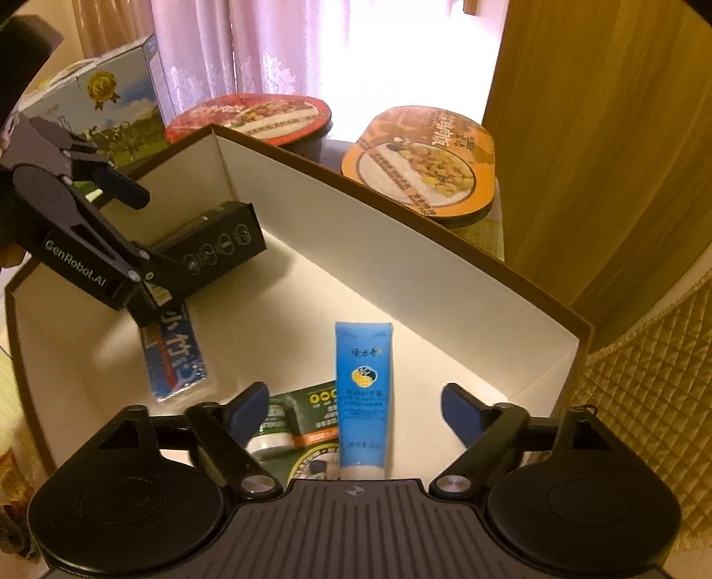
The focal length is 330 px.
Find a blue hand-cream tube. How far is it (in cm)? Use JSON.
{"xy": [364, 392], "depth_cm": 23.2}
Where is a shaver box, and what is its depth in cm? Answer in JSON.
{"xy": [213, 249], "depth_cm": 24.4}
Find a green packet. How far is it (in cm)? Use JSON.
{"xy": [316, 422], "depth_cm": 23.3}
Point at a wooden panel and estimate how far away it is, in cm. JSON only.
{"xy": [600, 133], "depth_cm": 30.2}
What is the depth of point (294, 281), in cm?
30.0
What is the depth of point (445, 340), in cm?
24.7
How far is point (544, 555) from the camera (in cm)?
3.4
